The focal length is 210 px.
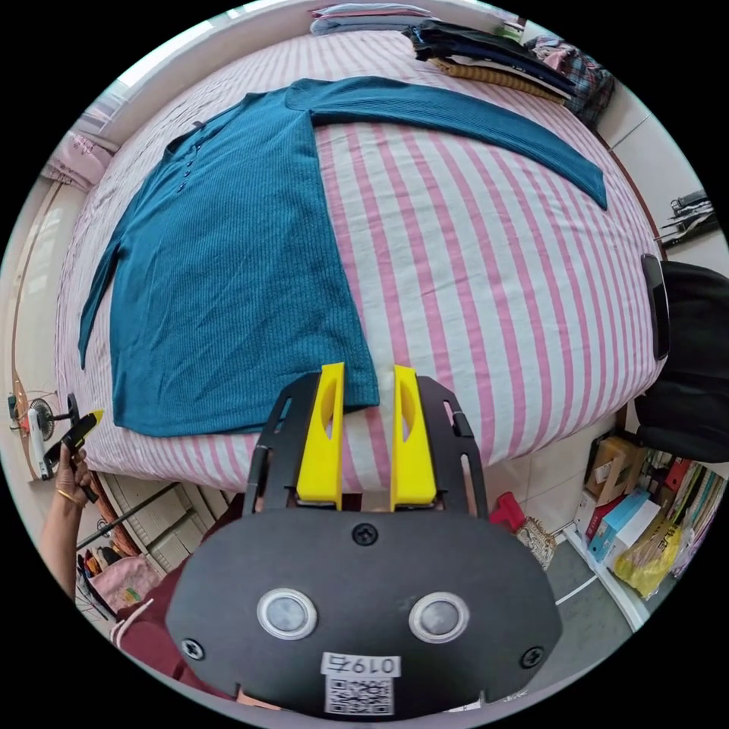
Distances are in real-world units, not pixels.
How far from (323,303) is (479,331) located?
5.47 inches

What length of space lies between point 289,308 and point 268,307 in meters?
0.023

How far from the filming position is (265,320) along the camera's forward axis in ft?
0.613

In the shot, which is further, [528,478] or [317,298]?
[528,478]

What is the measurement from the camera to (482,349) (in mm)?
168

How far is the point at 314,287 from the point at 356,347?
0.068 meters

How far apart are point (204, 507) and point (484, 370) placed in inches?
63.45

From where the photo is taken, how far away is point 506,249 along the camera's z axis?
0.159m

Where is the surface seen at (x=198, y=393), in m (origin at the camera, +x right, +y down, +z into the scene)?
(-0.193, 0.026, 0.198)

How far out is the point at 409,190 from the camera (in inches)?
6.49

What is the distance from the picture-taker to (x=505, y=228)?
15.6 cm

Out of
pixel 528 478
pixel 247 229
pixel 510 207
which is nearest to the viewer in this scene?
pixel 510 207

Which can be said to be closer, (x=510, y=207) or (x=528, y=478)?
(x=510, y=207)

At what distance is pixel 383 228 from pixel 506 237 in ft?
0.396

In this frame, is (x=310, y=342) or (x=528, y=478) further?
(x=528, y=478)

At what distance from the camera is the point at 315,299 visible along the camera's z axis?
181 mm

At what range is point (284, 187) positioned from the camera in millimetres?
169

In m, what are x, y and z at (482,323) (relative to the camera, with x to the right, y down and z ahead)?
(0.100, -0.041, 0.167)

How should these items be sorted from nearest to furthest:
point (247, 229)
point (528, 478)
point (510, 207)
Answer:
point (510, 207)
point (247, 229)
point (528, 478)

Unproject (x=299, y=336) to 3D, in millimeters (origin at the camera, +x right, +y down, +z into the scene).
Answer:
(-61, -31, 184)

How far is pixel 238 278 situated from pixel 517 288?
27.7cm

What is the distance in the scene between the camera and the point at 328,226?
16.9 centimetres

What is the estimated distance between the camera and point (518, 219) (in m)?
0.152
